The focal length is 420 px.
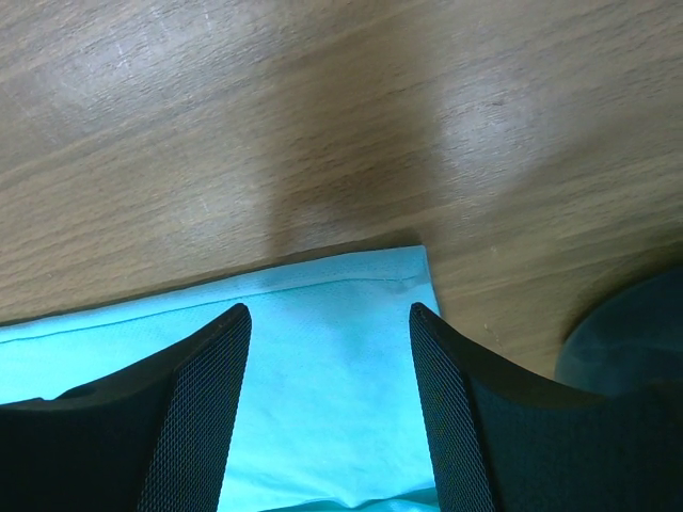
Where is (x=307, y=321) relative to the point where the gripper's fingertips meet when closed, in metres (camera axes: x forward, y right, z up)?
(0.033, -0.010, -0.008)

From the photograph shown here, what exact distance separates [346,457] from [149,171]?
0.189 m

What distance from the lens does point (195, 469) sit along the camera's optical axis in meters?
0.095

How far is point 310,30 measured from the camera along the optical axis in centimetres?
11.8

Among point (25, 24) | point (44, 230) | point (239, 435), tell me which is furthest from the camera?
point (239, 435)

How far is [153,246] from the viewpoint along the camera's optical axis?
16.3 centimetres

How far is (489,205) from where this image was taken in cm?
14.7

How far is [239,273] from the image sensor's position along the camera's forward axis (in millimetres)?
170

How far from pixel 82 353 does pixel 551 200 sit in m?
0.216

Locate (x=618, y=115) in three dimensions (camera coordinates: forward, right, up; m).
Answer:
(0.128, 0.085, 0.044)

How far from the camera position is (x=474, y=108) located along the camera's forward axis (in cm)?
12.9

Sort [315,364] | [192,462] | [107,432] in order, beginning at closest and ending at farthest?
[107,432], [192,462], [315,364]

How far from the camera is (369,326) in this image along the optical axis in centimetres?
18.3

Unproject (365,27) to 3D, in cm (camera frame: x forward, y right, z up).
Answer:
(11.7, 0.6, 6.5)

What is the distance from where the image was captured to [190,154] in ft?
0.462

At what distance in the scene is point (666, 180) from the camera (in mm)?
139

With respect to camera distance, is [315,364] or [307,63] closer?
[307,63]

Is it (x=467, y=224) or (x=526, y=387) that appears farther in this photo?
(x=467, y=224)

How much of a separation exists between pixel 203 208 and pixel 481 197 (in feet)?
0.327

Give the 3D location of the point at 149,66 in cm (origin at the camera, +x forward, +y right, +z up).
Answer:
(12.5, -5.9, 5.8)

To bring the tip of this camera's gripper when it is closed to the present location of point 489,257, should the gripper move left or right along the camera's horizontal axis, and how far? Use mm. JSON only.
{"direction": "right", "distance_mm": 62}

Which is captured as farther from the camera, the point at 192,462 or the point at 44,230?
the point at 44,230

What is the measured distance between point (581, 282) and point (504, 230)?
0.042 metres

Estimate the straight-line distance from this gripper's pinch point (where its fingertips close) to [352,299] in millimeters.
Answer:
26

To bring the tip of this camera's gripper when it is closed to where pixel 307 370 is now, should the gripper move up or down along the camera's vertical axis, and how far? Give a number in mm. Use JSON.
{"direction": "down", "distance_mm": 34}

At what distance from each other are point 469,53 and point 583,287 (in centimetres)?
10.4

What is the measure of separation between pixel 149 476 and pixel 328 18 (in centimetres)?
11.8
